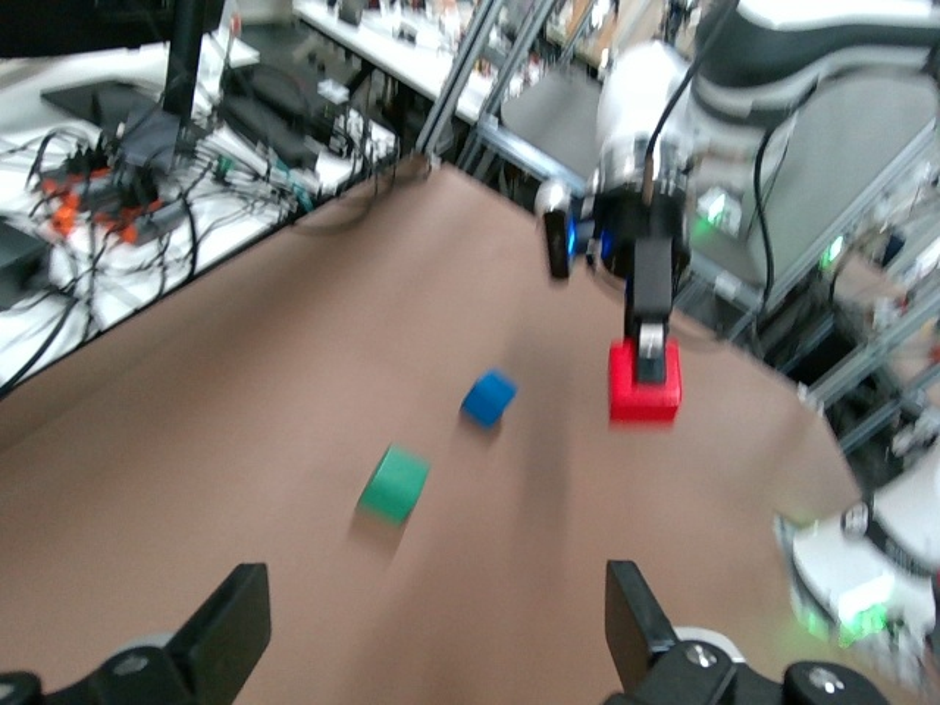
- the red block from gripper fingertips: 28.1 cm
